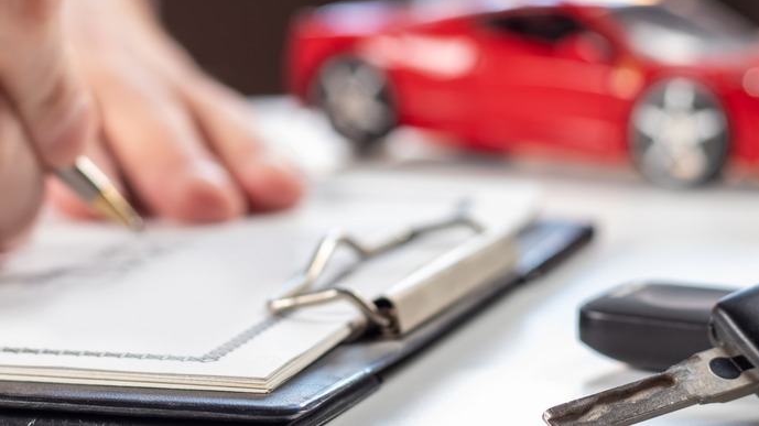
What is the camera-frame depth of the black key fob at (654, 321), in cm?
52.7
